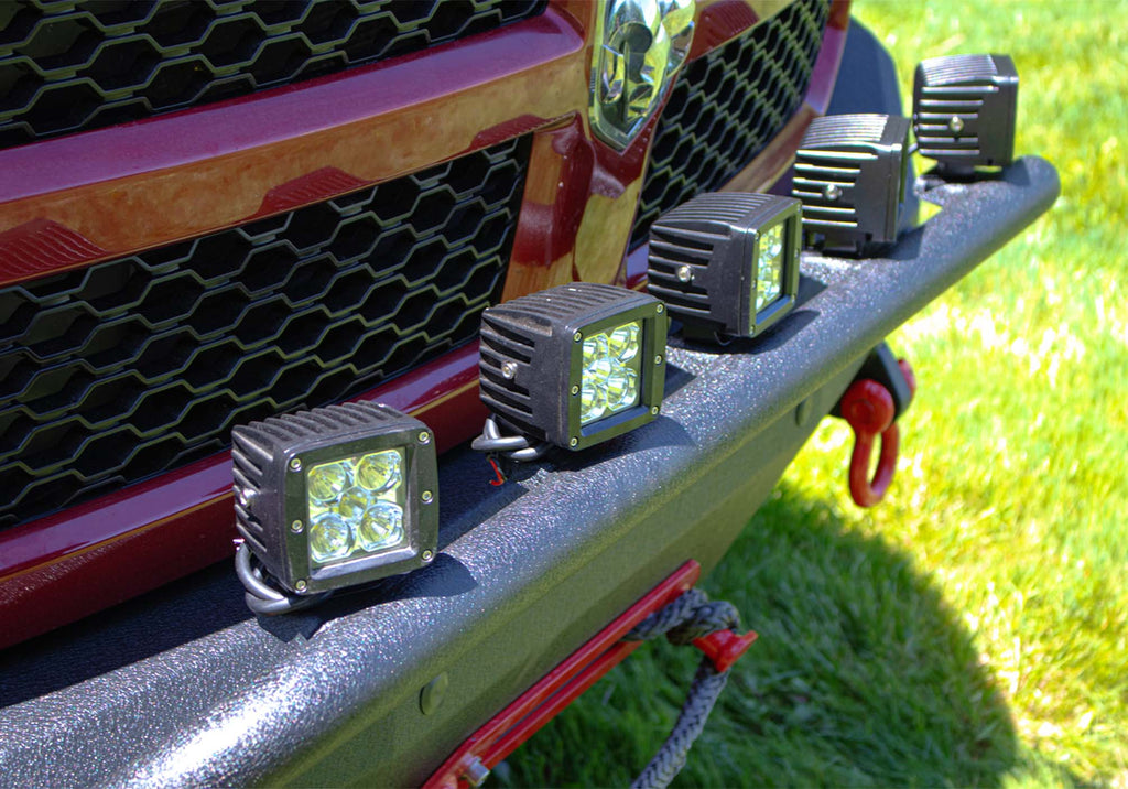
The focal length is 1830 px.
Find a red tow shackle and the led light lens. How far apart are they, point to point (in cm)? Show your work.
Red tow shackle: at (870, 428), depth ≈ 143.5 cm
Led light lens: at (356, 506), depth ≈ 92.0 cm
Gap in the image plane ≈ 34.6 cm
Depth gap = 143.5 - 92.0 = 51.5 cm
Total distance = √(gap in the image plane² + depth gap²) = √(34.6² + 51.5²) = 62.0 cm
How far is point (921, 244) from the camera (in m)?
1.31
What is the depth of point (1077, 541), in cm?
170.3
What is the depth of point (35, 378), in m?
0.91
